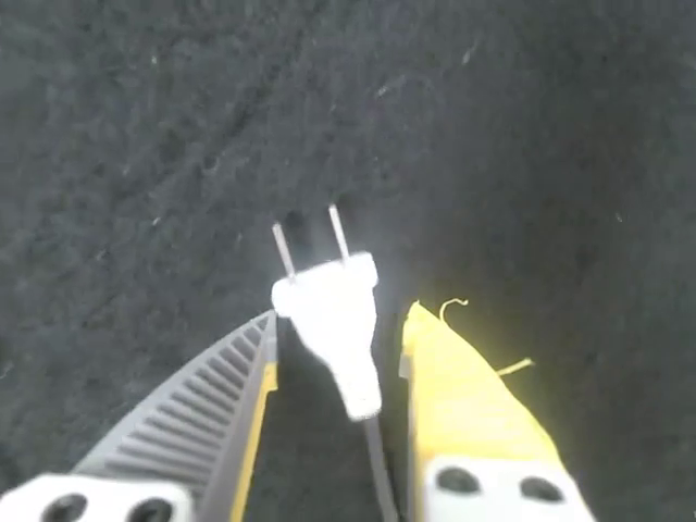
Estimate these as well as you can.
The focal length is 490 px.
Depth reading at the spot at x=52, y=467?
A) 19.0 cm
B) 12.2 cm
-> B)
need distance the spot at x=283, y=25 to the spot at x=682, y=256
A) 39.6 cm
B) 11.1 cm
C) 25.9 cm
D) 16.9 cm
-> B)
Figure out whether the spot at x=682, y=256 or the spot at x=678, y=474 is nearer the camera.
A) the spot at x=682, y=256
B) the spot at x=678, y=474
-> A)
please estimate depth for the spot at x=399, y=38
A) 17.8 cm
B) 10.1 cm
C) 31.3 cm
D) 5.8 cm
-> B)
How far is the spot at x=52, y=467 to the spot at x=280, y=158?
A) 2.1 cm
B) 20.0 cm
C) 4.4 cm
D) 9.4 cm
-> D)
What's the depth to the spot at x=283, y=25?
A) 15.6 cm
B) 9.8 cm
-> B)
